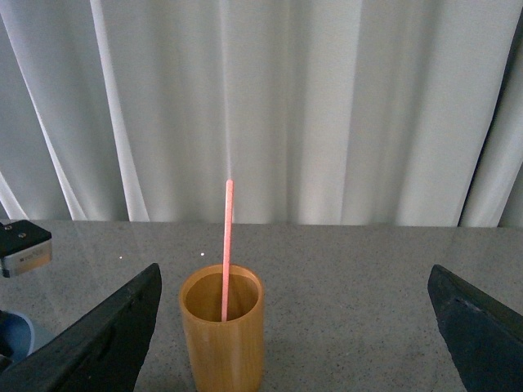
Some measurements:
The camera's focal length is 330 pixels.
the cup seen at x=225, y=350 in-plane gripper correction: left: 41 mm; down: 197 mm
the pink chopstick seen at x=230, y=187 left-right relation to gripper: left
forward TCP travel left to the pink chopstick seen at x=230, y=187: 223 mm
